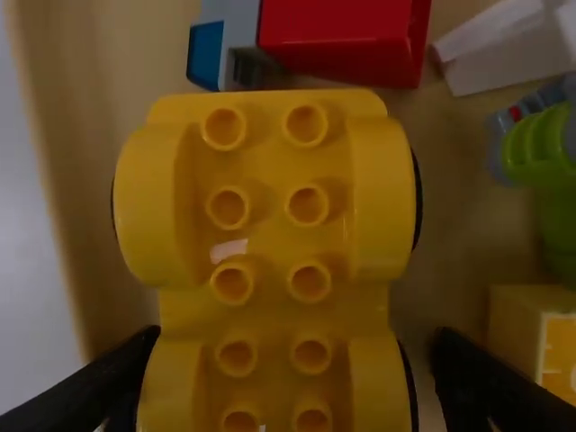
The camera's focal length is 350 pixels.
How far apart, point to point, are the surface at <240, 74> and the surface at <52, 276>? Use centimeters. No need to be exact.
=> Estimated: 8 centimeters.
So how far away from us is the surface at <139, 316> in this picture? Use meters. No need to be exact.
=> The camera is 0.10 meters from the surface at <139, 316>.
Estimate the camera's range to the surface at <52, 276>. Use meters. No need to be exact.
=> Maybe 0.10 meters.
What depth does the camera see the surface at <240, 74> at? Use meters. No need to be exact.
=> It's about 0.08 meters away.
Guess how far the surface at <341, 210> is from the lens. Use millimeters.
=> It's roughly 67 millimeters from the lens.
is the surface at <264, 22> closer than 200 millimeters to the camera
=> Yes.
